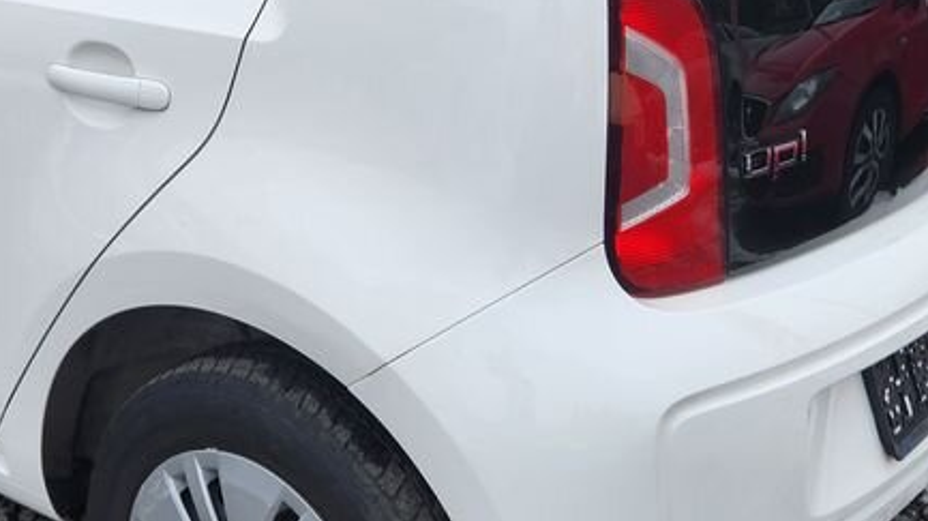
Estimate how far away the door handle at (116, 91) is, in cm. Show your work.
Endpoints: (46, 73), (171, 100)
Actual span ≈ 13.5 cm
Apparent span = √((171 - 46)² + (100 - 73)²) = 128 px
Focal length ≈ 1460 px
Distance from the camera = focal length · actual span / apparent span = 1460 · 13.5 / 128 = 154.0 cm
